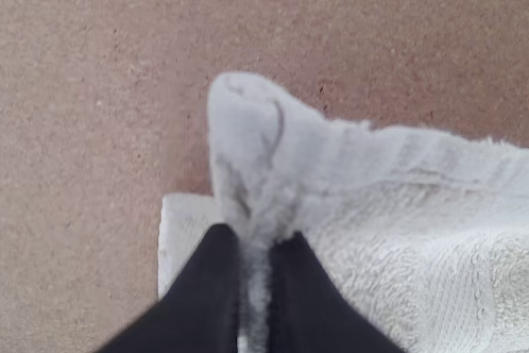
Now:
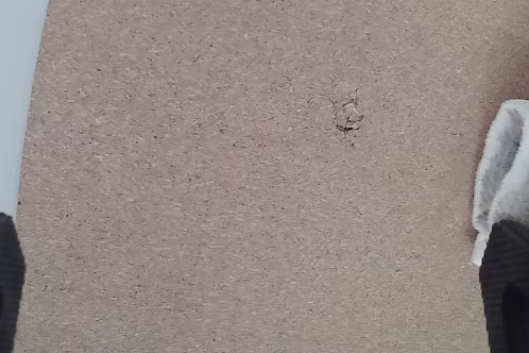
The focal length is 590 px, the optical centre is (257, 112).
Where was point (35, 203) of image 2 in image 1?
out of view
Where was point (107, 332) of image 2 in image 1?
out of view
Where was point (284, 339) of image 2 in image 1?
out of view
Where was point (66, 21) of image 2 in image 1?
out of view
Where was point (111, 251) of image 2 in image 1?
out of view
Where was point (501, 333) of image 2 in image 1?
on the gripper
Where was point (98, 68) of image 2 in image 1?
out of view
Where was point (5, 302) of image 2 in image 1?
on the gripper
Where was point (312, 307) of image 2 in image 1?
out of view
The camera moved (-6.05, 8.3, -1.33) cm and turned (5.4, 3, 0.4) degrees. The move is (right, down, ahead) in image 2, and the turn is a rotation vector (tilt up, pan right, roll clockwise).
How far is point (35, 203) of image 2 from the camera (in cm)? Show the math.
Match in image 1: out of view, so can't triangulate
Depth by eye ≈ 20.5 cm
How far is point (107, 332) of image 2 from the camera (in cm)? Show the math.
Match in image 1: out of view, so can't triangulate
Depth by eye ≈ 21.3 cm
